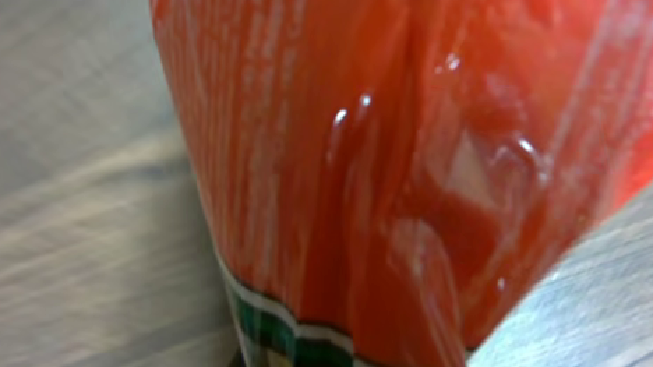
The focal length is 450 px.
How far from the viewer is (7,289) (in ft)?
0.602

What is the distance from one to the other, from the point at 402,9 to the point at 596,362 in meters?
0.170

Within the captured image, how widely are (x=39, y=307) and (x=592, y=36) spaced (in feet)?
0.774

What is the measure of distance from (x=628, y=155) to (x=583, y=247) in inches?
1.55

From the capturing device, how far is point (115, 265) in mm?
180

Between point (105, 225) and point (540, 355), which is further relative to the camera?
point (540, 355)

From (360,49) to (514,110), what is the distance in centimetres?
6.2

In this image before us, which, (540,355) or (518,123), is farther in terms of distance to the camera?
(540,355)

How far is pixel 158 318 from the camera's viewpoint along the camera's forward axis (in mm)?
188

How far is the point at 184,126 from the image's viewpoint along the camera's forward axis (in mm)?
162

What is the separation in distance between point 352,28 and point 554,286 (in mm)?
130

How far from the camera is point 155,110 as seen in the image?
0.525ft

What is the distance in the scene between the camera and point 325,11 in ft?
0.525

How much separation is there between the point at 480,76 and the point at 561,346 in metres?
0.121

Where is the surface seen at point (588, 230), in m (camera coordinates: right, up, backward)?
(0.102, -0.018, -0.176)

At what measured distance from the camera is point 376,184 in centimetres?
17.3

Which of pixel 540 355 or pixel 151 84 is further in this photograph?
pixel 540 355

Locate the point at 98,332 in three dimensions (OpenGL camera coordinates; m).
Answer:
(-0.094, -0.061, -0.190)

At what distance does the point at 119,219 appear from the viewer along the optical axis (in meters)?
0.174

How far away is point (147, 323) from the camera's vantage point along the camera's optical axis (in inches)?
7.43

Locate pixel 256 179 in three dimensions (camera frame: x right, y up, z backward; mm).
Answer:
(-25, 2, -165)
